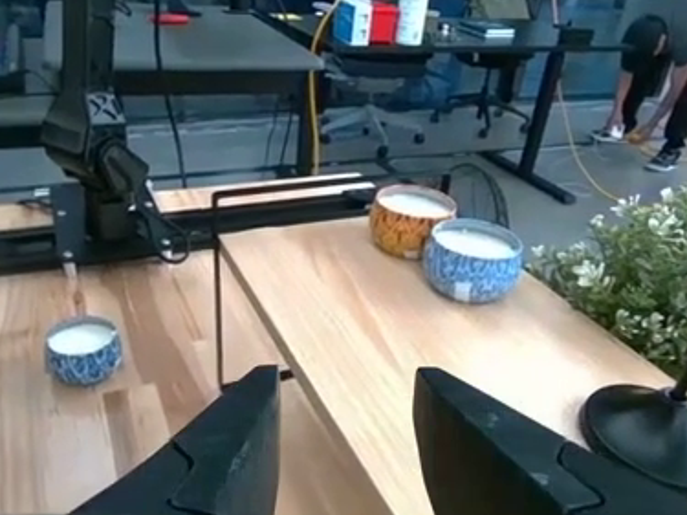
1. Right or left: which way to slide the gripper toward the plant?
a: right
b: left
a
2. How much more must the gripper move forward for its fingers to be level with the orange patterned bowl at (409,209)?
a: 203.2 cm
b: 31.6 cm
c: 58.8 cm
d: 109.3 cm
b
3. Does reaching the orange patterned bowl at (409,209) mean moving the hand left or right?
a: left
b: right
b
4. How close are the fingertips to the blue patterned bowl at (475,248), distance-wise?
a: 29.3 cm
b: 129.6 cm
c: 61.7 cm
d: 14.0 cm
a
